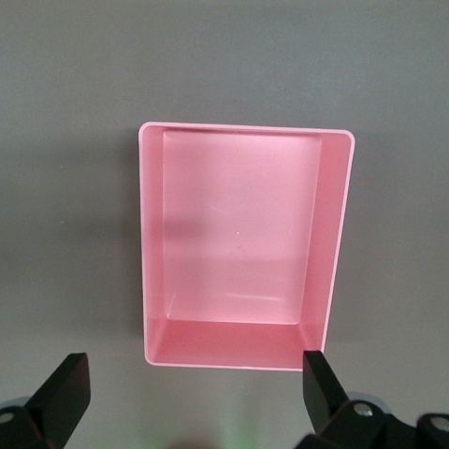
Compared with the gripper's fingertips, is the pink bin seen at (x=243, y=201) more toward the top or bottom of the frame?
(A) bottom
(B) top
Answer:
B
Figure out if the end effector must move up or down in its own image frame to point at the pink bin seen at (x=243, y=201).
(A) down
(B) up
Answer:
B
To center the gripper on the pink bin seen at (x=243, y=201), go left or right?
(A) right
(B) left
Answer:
A
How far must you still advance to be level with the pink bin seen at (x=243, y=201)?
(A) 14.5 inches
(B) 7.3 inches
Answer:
A
